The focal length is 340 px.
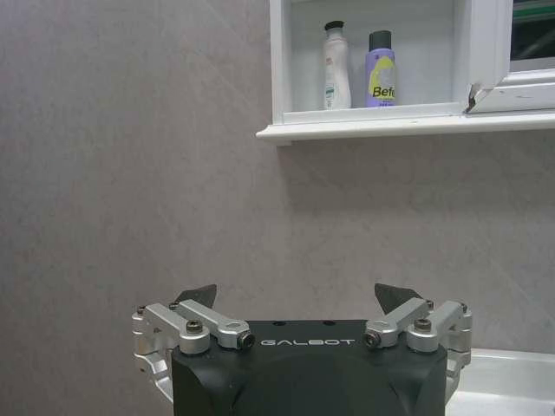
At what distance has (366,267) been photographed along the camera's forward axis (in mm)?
613

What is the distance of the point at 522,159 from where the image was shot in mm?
538

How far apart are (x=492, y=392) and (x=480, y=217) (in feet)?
0.952

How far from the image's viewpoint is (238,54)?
63.2cm

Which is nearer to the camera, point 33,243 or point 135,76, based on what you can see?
point 135,76

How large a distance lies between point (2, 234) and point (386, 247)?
87.7 cm

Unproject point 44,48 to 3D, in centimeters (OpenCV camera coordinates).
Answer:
(-50.9, -35.2, 73.5)

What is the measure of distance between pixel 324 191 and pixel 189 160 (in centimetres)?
27.3

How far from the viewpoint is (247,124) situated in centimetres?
63.9

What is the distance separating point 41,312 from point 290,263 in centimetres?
62.5

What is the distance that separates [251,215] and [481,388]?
492 mm

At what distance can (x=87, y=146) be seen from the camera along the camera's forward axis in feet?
2.403

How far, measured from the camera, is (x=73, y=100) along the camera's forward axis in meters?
0.731

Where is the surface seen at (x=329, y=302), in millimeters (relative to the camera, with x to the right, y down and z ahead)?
(95, 171, 637)

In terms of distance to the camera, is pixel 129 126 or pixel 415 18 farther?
pixel 129 126

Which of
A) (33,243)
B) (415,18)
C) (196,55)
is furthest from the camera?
(33,243)

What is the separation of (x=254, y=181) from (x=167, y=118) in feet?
0.721

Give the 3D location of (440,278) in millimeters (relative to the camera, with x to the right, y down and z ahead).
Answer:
(278, 118, 587)

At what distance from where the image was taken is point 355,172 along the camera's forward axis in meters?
0.597

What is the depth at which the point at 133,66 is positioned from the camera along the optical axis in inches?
27.03

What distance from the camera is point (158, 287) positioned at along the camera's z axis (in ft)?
2.366

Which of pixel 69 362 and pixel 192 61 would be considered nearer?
pixel 192 61

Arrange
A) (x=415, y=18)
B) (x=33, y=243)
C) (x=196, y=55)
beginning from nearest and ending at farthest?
(x=415, y=18) → (x=196, y=55) → (x=33, y=243)
